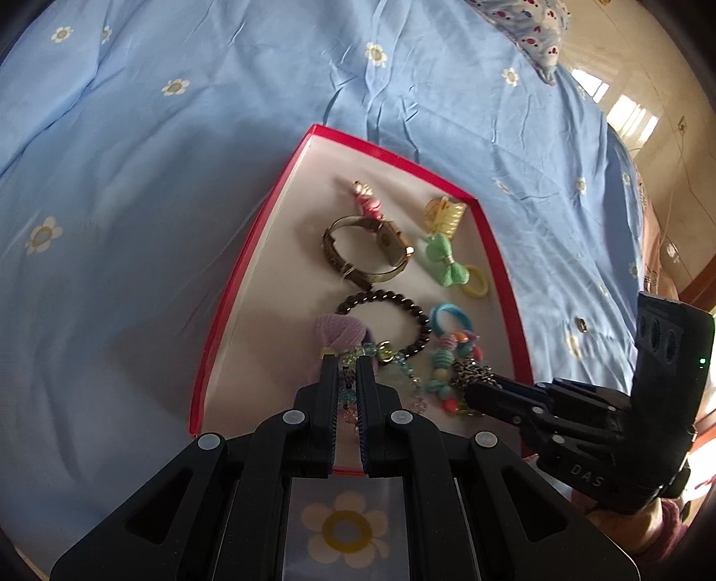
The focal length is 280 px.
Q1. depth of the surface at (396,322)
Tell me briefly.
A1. 182 mm, roughly.

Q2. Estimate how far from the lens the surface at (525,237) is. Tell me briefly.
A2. Roughly 337 mm.

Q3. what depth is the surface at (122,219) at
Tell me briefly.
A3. The camera is 168 mm from the surface at (122,219).

